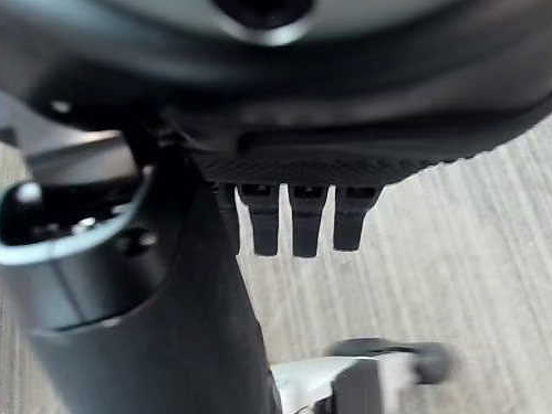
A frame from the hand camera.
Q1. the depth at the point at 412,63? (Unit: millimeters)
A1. 55

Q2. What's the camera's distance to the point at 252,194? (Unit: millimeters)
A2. 137

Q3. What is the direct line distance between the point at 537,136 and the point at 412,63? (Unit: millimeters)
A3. 629

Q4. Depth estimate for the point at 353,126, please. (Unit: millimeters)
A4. 66

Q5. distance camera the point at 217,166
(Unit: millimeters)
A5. 82

